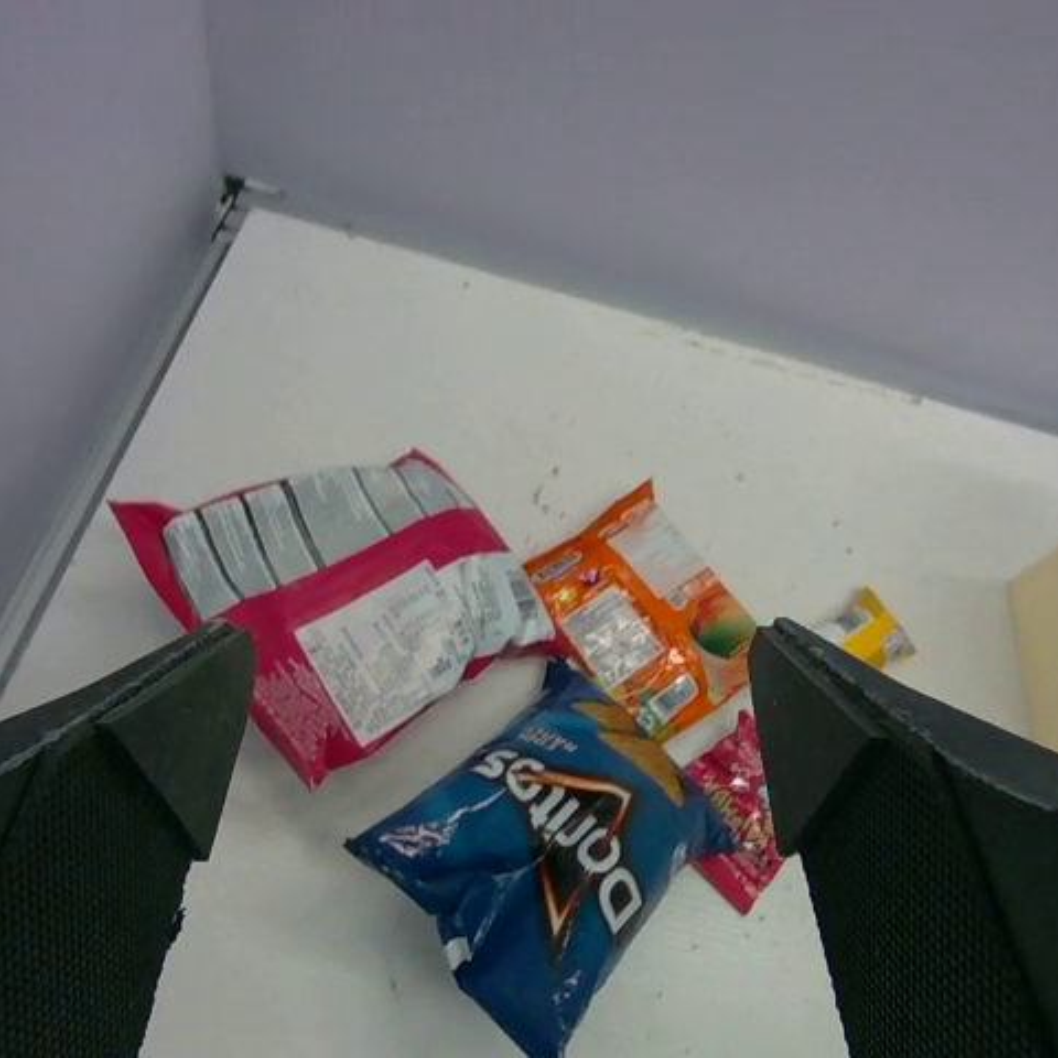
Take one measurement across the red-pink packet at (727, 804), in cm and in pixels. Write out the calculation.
Physical size ≈ 10.5 cm
Endpoints: (715, 745), (749, 909)
Apparent size = √((749 - 715)² + (909 - 745)²) = 167 px
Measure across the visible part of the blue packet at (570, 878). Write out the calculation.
Physical size ≈ 12.0 cm
Endpoints: (465, 762), (628, 941)
Apparent size = √((628 - 465)² + (941 - 762)²) = 242 px
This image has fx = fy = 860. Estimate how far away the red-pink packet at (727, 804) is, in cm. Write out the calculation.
Distance from the camera = focal length · physical size / apparent size = 860 · 10.5 / 167 = 54.1 cm
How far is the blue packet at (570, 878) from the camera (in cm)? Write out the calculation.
Distance from the camera = focal length · physical size / apparent size = 860 · 12.0 / 242 = 42.6 cm
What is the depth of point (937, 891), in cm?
8.5
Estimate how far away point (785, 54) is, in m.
0.639
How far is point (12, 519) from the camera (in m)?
0.570
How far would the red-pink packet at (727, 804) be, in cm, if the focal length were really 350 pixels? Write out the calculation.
Distance from the camera = focal length · physical size / apparent size = 350 · 10.5 / 167 = 22.0 cm
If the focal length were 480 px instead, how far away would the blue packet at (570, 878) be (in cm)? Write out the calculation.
Distance from the camera = focal length · physical size / apparent size = 480 · 12.0 / 242 = 23.8 cm
